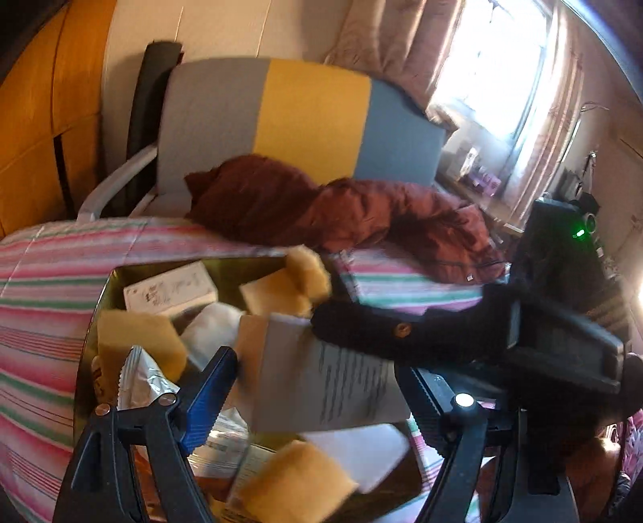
### What's the as-the-crow-flies distance from the surface at column 136, row 379 to the surface at column 299, row 112?
[1] 0.862 meters
[2] 1.873 meters
1

### What's the as-the-crow-flies distance from the surface at column 415, row 409 to the surface at column 335, row 110?
[1] 0.468 meters
[2] 0.895 meters
2

### What's the as-the-crow-flies distance from the surface at column 236, row 148 to the surface at column 237, row 86?
[1] 0.405 meters
[2] 0.235 meters
2

### The surface at column 106, row 313 is how far from the camera?
[1] 0.041 meters
[2] 0.074 meters
[3] 0.136 meters
[4] 0.248 meters
3

### what depth is the surface at column 136, row 379 at
[1] 0.075 meters
[2] 0.106 meters
2

